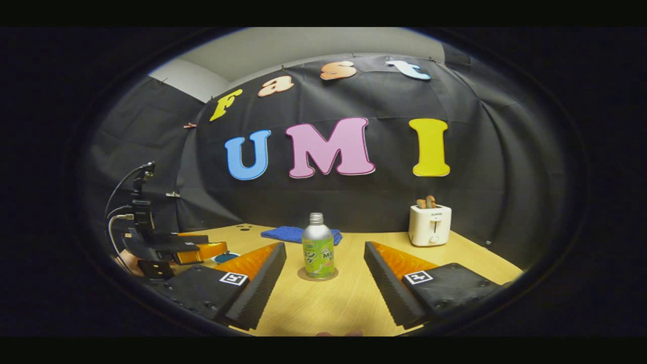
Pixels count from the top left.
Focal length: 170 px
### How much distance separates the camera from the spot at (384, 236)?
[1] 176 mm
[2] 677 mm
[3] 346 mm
[2]

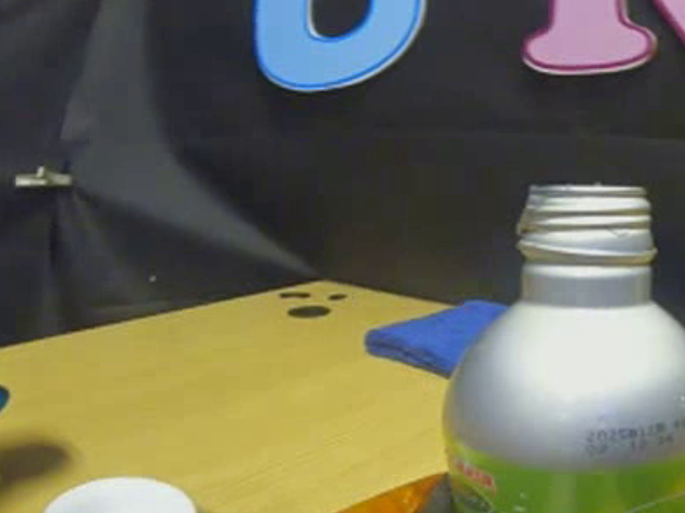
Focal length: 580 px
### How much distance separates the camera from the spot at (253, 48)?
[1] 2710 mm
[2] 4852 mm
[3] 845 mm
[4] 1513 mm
[3]

